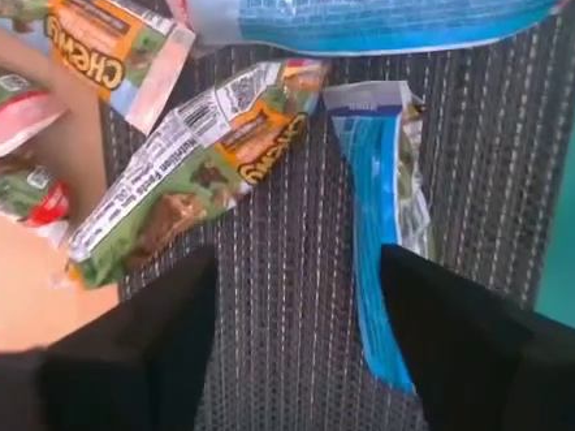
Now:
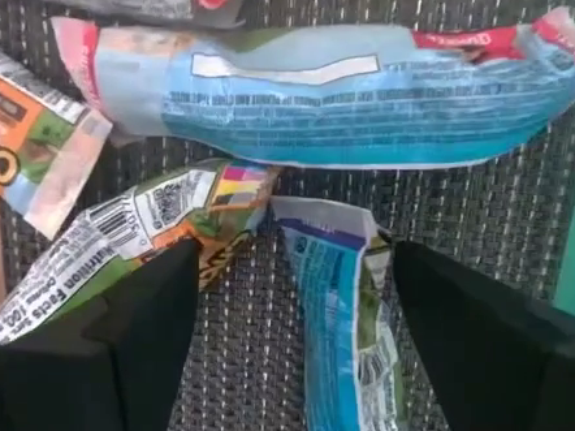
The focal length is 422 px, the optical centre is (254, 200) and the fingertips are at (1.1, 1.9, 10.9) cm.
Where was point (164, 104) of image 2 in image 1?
[240, 10]
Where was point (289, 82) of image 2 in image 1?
out of view
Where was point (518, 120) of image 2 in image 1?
[527, 1]
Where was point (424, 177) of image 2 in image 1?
[452, 57]
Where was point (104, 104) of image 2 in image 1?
[191, 17]
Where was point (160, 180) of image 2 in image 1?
[236, 75]
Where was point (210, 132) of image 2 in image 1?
[277, 30]
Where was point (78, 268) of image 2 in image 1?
[169, 156]
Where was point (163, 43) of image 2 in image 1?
out of view
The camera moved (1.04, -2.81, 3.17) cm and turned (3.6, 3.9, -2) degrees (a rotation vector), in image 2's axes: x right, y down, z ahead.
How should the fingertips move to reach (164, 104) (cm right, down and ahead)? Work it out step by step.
Match in image 1: (240, 10)
Lens distortion: small
Without the rotation = (240, 10) rotated by (-3.6, -3.9, 2) degrees = (218, 40)
Disparity in y = 40 - 104 = -64 px
Pixels from centre = 40 - 200 = -160 px
Depth = (focal length * move down - pixels from centre * move ahead) / disparity = (422 * (-2.81) - (-160) * 3.17) / (-64) = (-1185.82 - (-507.2)) / (-64) = -678.62 / (-64) = 10.6 cm
Right of the camera = (x - centre x) * depth / focal length = (164 - 254) * 10.6 / 422 = -2.3 cm
Down from the camera = (y - centre y) * depth / focal length = (104 - 200) * 10.6 / 422 = -2.4 cm
Offset = (right, down, depth) - fingertips = (-2.3, -2.4, 10.6) - (1.1, 1.9, 10.9) = (-3.4, -4.3, -0.3) cm
Would the fingertips close on that exact spot? no
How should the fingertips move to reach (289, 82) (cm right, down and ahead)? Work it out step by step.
Match in image 1: out of view, so can't triangulate
Depth: about 9.8 cm
Right of the camera = (x - centre x) * depth / focal length = (289 - 254) * 9.8 / 422 = 0.8 cm
Down from the camera = (y - centre y) * depth / focal length = (82 - 200) * 9.8 / 422 = -2.7 cm
Offset = (right, down, depth) - fingertips = (0.8, -2.7, 9.8) - (1.1, 1.9, 10.9) = (-0.3, -4.6, -1.1) cm
Would the fingertips close on that exact spot? no
